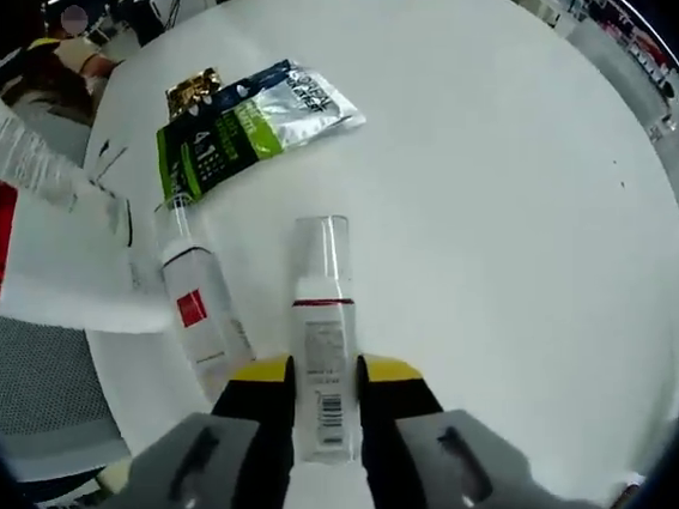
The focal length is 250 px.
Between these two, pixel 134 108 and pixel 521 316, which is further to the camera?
pixel 134 108

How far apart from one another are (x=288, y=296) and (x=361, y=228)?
0.056 m

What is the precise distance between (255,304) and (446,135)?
0.172m

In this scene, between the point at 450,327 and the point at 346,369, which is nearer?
the point at 346,369

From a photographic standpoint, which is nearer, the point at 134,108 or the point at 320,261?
the point at 320,261

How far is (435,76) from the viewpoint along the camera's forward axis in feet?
0.585

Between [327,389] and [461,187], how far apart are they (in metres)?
0.142

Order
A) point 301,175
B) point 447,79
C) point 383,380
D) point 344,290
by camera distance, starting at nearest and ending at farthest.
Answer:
point 383,380, point 344,290, point 301,175, point 447,79

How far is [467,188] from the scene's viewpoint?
0.148 meters

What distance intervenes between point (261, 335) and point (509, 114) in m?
0.268

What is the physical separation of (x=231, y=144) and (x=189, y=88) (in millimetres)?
128

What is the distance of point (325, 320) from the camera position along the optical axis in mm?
104

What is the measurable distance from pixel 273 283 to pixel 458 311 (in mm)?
105

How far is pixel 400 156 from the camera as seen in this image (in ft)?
0.506

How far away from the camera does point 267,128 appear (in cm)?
16.0

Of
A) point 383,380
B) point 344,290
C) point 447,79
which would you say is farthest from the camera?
point 447,79

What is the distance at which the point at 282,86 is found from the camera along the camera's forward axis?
0.174m

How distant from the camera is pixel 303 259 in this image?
4.56 inches

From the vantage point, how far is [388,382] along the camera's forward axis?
0.284ft

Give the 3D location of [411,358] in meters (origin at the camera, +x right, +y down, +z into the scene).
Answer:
(0.039, 0.056, 0.124)

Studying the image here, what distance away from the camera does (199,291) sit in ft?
0.353

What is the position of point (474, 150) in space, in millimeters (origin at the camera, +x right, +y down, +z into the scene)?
(101, -76, 156)

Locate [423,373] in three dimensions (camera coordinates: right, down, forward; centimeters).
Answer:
(4.6, 6.5, 12.1)
